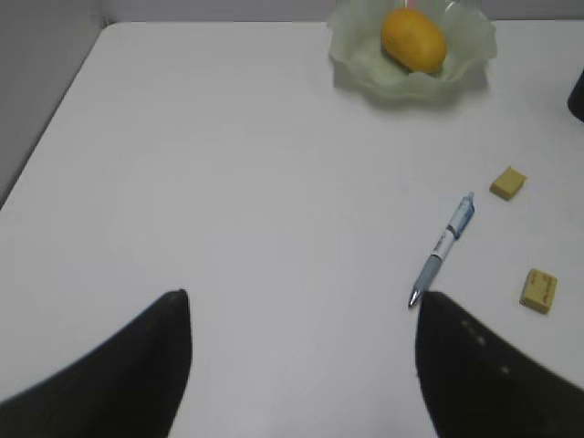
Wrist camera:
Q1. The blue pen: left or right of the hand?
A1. Right.

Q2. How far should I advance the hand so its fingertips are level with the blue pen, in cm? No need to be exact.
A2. About 27 cm.

